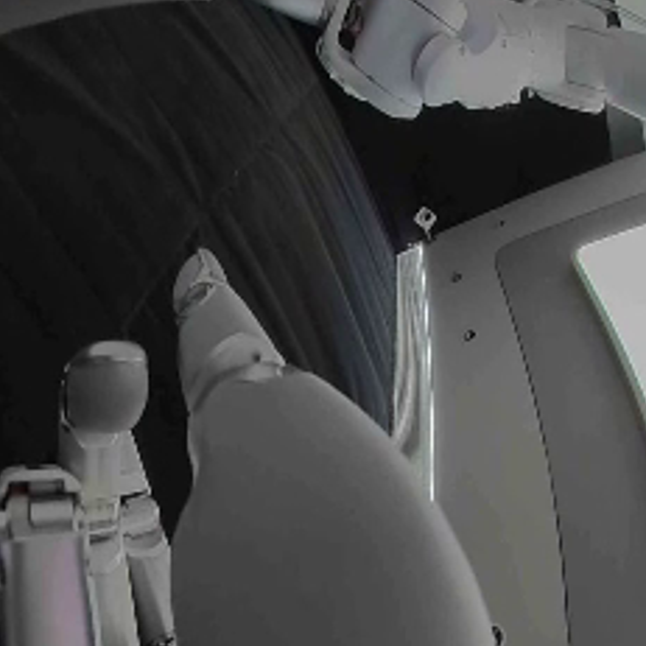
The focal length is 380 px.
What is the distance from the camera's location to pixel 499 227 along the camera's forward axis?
2822 mm

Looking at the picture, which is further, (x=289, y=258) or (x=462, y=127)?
(x=462, y=127)

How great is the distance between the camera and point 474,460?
5.422 feet

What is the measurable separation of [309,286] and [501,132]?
7.200 ft

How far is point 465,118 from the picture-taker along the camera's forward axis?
105.62 inches

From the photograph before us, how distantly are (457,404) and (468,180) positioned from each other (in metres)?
1.640

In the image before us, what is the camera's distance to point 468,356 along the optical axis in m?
2.129

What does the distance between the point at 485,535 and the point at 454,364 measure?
0.885m

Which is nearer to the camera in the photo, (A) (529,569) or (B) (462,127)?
(A) (529,569)

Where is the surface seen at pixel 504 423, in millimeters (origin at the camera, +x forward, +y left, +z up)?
(1709, -867, -329)

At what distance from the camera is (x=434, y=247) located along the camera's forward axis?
3.142 m

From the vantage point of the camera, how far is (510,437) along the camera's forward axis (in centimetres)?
164.4

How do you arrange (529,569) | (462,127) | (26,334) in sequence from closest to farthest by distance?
(26,334), (529,569), (462,127)

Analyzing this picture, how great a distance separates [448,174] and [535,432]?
1847mm

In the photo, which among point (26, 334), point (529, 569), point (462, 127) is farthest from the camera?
point (462, 127)

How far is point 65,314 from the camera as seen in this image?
47.7 centimetres

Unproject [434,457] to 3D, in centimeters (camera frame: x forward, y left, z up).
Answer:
(177.0, -55.1, -48.2)

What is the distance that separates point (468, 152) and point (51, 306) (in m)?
2.981

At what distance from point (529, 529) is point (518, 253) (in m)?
1.617

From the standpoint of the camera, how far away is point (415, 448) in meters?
1.802

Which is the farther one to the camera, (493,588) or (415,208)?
(415,208)

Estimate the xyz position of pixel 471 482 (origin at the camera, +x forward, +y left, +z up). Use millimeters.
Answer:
(1588, -675, -516)

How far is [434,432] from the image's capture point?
1.879 metres
